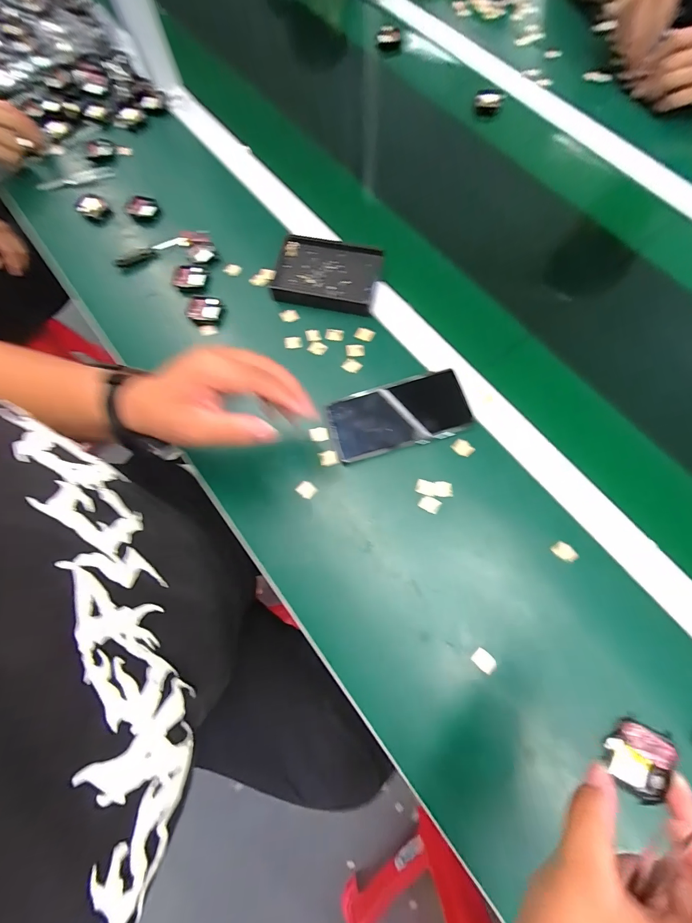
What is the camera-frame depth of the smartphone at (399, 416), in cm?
41.8
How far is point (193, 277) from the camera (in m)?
0.490
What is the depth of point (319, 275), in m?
0.469
